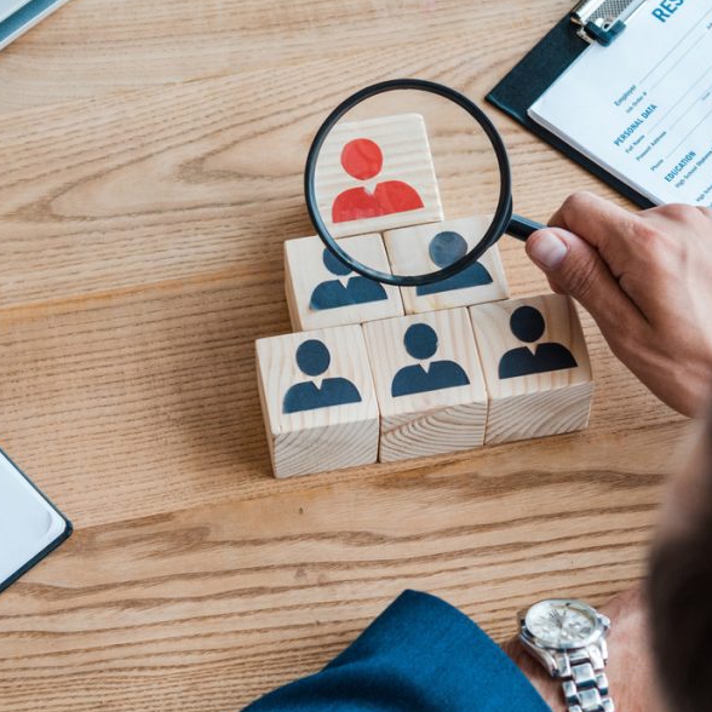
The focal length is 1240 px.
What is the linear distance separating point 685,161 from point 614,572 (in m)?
0.34

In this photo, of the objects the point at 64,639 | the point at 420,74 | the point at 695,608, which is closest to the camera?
the point at 695,608

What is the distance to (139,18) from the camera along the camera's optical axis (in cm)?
104

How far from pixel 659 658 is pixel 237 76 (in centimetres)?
67

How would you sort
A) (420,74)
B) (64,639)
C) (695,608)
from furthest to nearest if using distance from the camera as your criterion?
(420,74) > (64,639) > (695,608)

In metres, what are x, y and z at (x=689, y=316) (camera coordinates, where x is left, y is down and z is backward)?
(-0.24, -0.03, -0.89)

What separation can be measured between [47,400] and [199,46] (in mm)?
319

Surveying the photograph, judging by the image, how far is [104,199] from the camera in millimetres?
989

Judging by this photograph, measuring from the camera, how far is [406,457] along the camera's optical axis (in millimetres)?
916

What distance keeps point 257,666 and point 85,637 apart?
12 centimetres

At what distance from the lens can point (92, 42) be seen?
1.03 meters

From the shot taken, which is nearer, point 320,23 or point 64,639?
point 64,639

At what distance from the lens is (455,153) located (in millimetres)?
964

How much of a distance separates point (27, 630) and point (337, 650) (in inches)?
8.4

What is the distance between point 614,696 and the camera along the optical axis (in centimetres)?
83

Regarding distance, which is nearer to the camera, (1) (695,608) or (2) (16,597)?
(1) (695,608)

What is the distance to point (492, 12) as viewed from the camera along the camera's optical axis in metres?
1.04

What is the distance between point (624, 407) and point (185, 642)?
37 cm

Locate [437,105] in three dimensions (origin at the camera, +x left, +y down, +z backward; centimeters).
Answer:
(-6, -19, -95)

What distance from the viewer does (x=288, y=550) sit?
2.93 ft

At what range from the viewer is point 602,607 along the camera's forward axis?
0.86 meters

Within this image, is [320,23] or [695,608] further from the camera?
[320,23]

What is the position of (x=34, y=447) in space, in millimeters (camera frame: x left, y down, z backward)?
(234, 67, -921)
